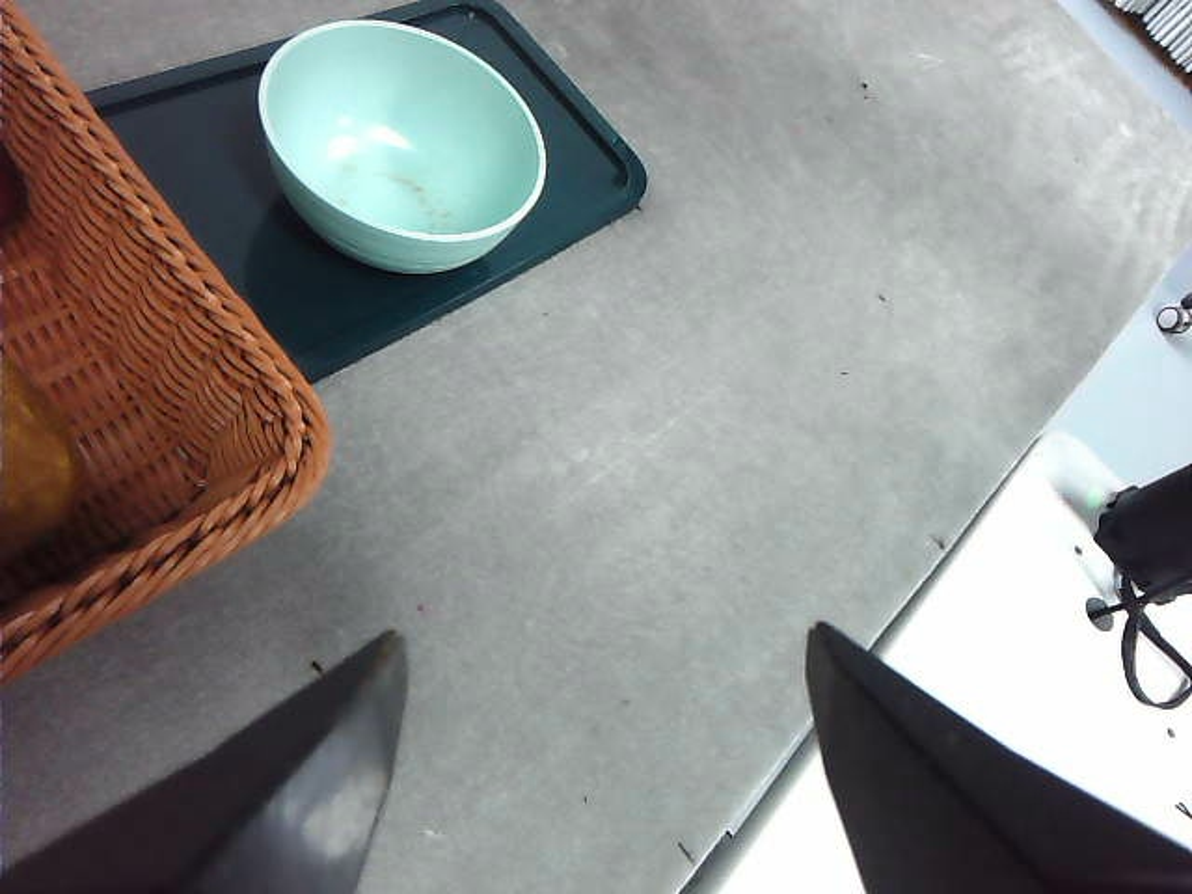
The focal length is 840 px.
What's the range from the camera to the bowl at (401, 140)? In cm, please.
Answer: 42.3 centimetres
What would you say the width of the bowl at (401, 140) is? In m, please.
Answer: 0.121 metres
